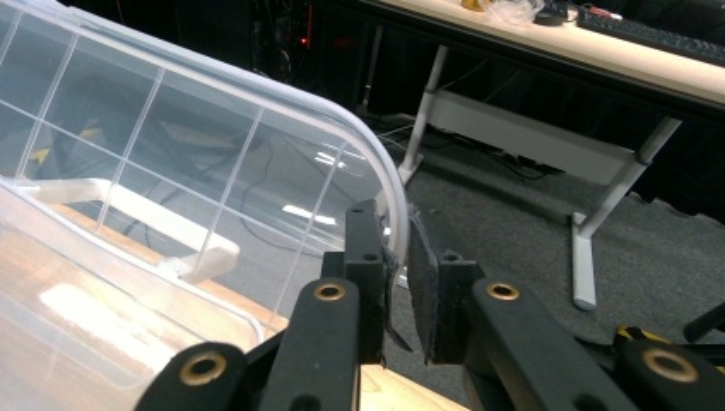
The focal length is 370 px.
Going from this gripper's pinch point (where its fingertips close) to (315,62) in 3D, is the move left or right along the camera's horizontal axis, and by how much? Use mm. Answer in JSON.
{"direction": "left", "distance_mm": 231}

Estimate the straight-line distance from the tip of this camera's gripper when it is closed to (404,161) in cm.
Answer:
150.8

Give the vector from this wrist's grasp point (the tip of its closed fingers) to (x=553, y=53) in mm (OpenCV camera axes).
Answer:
(369, -305, 617)

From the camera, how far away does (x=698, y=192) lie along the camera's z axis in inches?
63.89

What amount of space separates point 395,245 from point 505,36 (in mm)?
792

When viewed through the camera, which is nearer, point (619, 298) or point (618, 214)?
point (619, 298)

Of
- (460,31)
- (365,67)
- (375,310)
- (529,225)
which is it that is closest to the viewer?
(375,310)

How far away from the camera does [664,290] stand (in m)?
1.342

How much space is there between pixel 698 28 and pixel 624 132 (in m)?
0.382

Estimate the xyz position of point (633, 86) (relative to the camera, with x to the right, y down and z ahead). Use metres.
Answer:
(0.511, -0.223, 0.693)

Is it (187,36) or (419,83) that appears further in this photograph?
(419,83)

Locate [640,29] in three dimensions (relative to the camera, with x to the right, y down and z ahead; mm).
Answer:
(741, -466, 982)

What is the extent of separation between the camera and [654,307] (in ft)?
4.174

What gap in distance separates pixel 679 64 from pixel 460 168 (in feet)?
3.013

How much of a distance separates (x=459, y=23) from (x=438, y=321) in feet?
2.731

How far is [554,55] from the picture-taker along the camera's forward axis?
0.725 meters

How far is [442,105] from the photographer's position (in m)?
1.414

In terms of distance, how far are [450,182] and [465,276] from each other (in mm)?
1591

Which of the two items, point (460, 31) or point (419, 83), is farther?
point (419, 83)

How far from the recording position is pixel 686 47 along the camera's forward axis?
927mm

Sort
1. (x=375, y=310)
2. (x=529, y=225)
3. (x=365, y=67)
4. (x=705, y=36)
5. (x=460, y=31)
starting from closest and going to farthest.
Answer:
(x=375, y=310) → (x=460, y=31) → (x=705, y=36) → (x=529, y=225) → (x=365, y=67)

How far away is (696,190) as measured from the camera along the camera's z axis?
63.72 inches

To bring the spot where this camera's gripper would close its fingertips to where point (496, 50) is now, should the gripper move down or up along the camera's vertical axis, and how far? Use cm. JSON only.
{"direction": "up", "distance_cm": 31.8}

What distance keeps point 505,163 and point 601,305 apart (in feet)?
2.534

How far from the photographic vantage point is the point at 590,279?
127.4cm

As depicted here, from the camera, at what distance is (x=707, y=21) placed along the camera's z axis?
1.053m

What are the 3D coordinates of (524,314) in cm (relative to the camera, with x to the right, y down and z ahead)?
(2.8, 1.9, 6.4)
